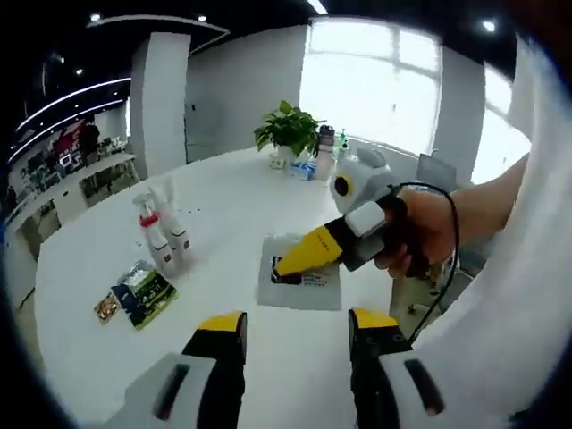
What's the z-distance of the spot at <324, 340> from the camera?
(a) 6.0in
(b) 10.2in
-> (b)
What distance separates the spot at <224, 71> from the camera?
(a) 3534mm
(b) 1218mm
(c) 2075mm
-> (c)
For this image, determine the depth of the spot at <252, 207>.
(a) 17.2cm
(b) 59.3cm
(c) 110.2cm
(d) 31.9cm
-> (b)
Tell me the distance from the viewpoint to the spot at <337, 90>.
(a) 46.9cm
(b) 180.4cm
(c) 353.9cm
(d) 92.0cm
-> (b)
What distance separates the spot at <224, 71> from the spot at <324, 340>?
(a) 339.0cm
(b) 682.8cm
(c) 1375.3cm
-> (a)
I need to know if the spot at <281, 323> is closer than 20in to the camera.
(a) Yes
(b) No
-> (a)
